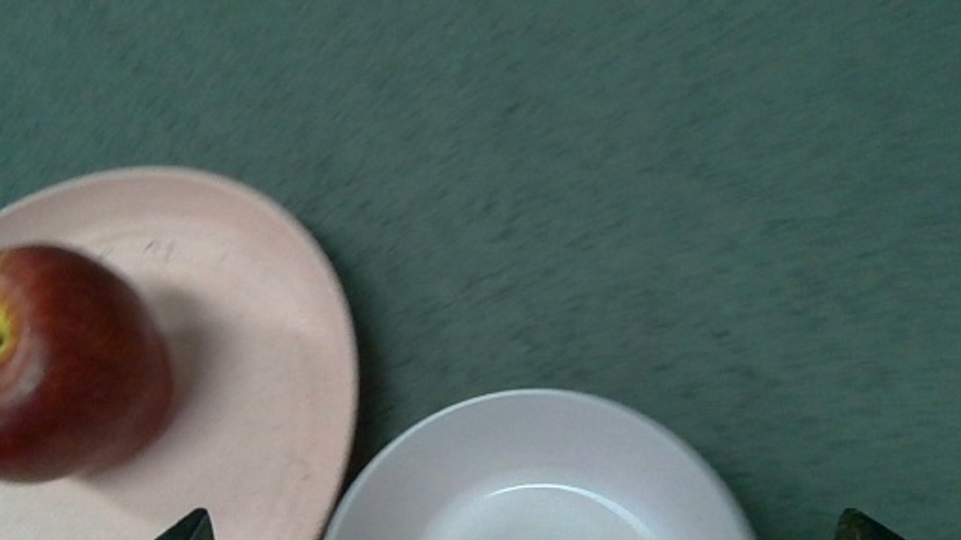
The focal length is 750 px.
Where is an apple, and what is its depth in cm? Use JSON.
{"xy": [32, 360], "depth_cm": 22.6}
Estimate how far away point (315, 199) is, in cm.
32.8
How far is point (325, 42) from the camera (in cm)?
36.9
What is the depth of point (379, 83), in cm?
35.0
